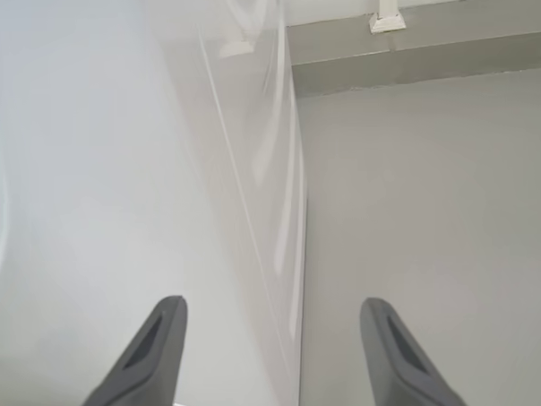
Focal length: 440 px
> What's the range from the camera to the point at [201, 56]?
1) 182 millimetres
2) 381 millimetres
1)
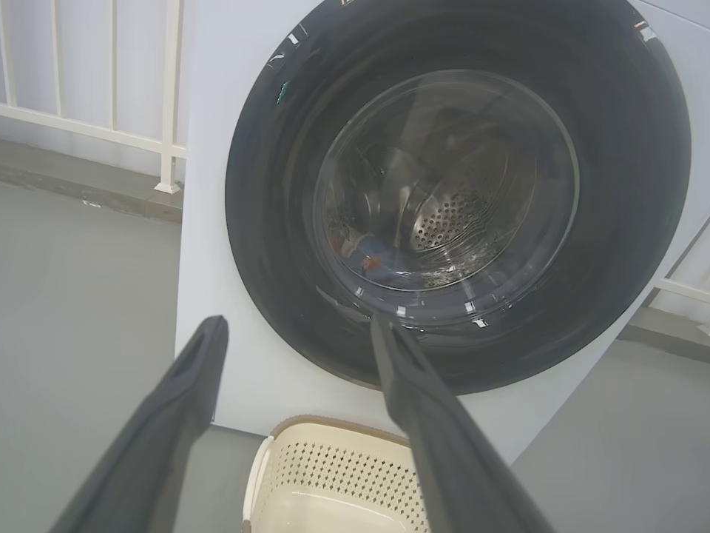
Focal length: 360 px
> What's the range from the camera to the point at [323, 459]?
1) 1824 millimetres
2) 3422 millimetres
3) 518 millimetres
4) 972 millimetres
3)
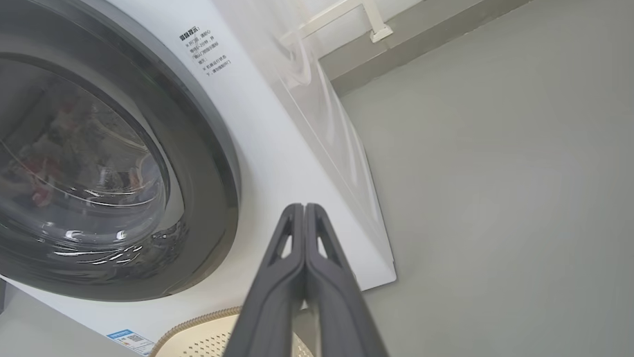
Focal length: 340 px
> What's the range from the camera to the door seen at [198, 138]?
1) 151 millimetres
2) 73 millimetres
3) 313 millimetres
3)
